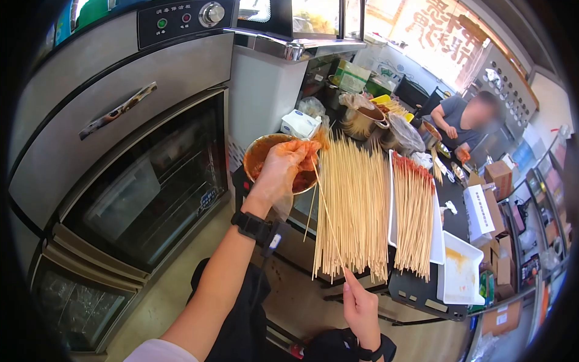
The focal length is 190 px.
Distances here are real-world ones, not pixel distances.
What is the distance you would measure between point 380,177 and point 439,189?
417 mm

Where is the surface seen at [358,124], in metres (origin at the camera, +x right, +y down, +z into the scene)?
(0.257, -0.214, 0.649)

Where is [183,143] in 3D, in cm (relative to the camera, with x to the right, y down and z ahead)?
(-35.6, -12.6, 54.7)

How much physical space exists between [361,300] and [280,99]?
1.683 feet

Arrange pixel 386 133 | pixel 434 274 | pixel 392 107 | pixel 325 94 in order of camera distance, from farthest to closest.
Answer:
pixel 392 107 → pixel 325 94 → pixel 386 133 → pixel 434 274

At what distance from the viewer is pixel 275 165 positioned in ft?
0.979

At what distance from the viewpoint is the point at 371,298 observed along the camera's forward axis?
0.227 meters

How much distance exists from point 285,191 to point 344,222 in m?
0.223

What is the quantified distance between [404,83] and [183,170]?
245.2 centimetres

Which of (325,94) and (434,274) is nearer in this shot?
(434,274)

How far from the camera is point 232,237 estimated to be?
0.269 metres

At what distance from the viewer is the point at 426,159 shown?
2.138 ft

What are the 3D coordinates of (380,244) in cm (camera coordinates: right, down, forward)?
(22.7, 15.9, 40.9)

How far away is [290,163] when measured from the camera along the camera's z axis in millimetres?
300

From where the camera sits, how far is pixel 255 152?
1.320 feet

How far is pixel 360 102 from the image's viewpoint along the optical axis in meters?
0.576

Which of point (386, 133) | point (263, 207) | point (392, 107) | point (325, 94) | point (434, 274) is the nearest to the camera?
point (263, 207)

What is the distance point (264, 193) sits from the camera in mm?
278

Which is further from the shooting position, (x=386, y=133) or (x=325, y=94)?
(x=325, y=94)

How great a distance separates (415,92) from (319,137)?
6.973 ft

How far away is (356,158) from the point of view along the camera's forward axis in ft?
1.956

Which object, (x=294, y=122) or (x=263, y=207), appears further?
(x=294, y=122)

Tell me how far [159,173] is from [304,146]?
54.0cm
